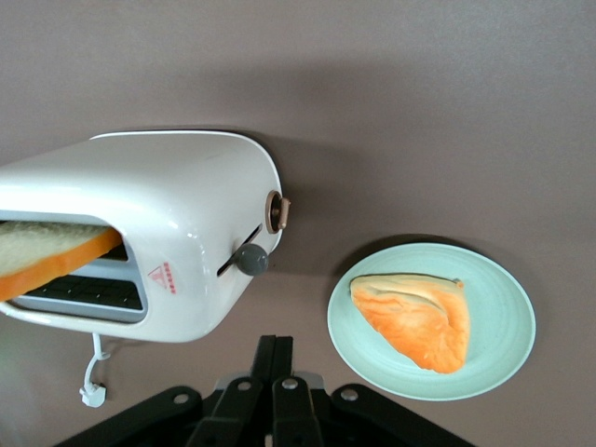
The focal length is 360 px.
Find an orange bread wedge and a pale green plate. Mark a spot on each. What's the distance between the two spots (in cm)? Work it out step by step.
Orange bread wedge: at (419, 311), depth ≈ 33.3 cm
Pale green plate: at (501, 314), depth ≈ 35.3 cm
Offset in the image plane ≈ 8.9 cm
Depth offset = 35.3 - 33.3 = 2.0 cm
Straight-line distance = √(offset in the image plane² + depth offset²) = √(8.9² + 2.0²) = 9.1 cm
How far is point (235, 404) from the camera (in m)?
0.098
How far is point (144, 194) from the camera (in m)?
0.219
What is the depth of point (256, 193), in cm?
29.5
